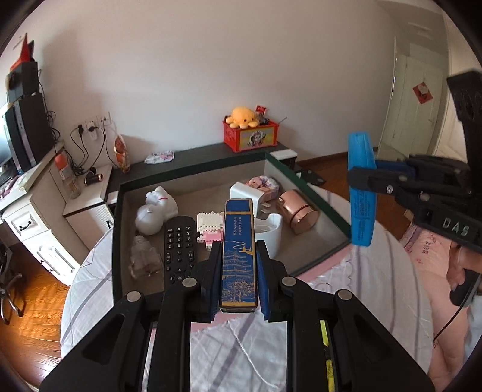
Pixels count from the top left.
So how far away from us is the blue-and-gold rectangular box at [238, 286] in this picture? ~9.1 centimeters
how wide the blue-and-gold rectangular box at [238, 286] is? ~1.9 centimeters
